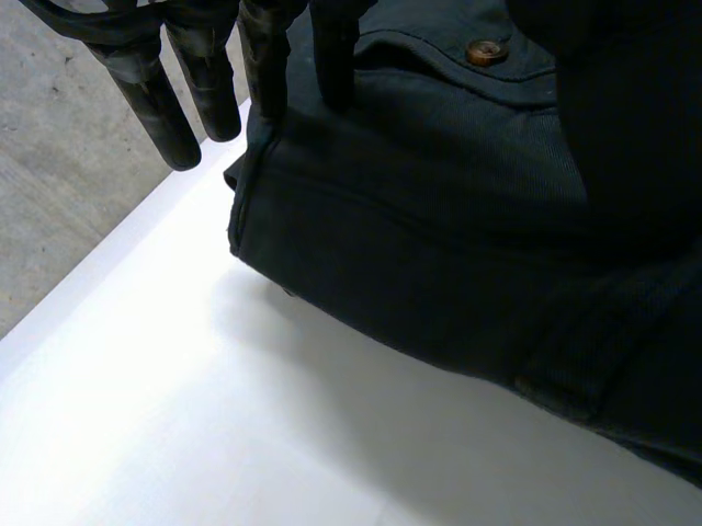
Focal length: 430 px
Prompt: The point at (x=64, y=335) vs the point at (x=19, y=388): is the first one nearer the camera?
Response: No.

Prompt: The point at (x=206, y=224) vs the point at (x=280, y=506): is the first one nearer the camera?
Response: No.

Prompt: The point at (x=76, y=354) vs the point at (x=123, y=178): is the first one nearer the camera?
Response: Yes.

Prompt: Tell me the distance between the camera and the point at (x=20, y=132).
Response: 18.8 in.

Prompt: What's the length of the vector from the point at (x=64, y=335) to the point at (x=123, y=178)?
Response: 11.4 in.

